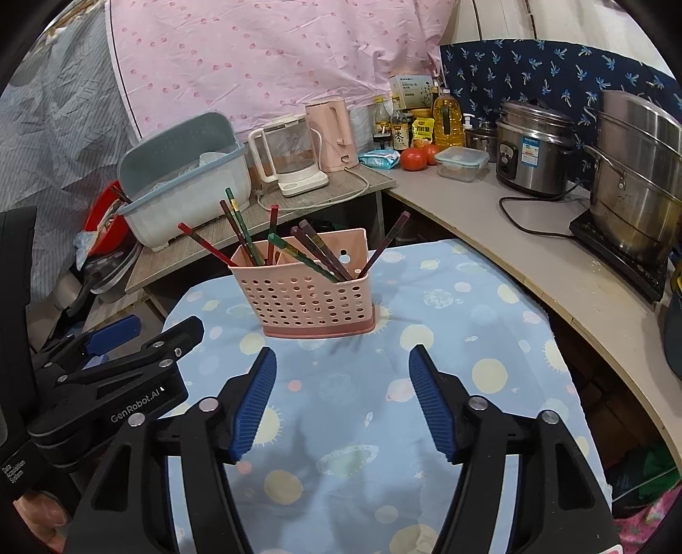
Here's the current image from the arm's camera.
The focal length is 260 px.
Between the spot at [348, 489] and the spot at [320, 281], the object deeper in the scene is the spot at [320, 281].
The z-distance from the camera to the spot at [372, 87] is 85.0 centimetres.
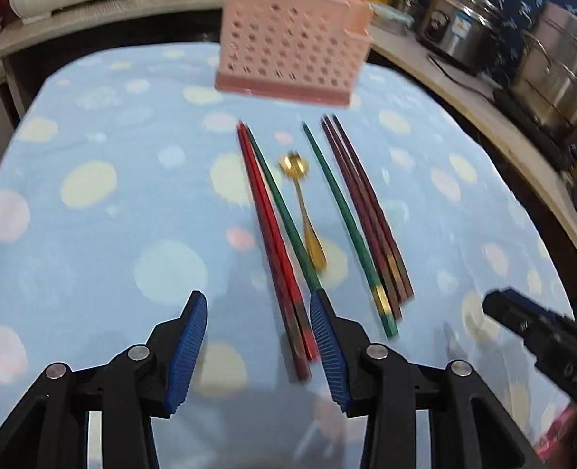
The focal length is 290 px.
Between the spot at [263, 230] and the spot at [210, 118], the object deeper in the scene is the spot at [210, 118].
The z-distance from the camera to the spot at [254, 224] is 21.9 centimetres.
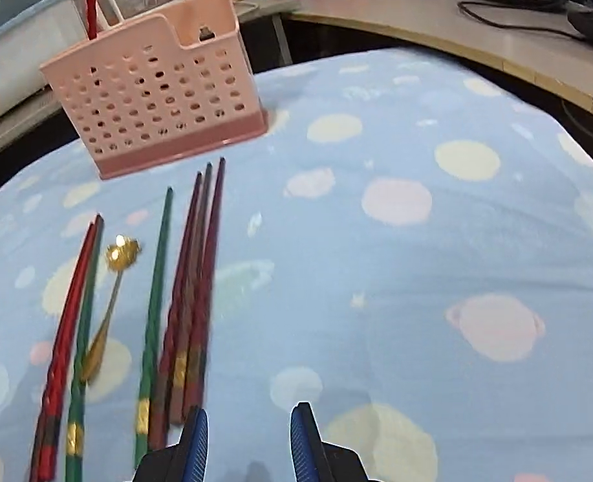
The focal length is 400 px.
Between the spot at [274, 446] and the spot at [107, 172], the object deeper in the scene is the spot at [107, 172].
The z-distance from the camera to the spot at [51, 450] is 16.3 centimetres.
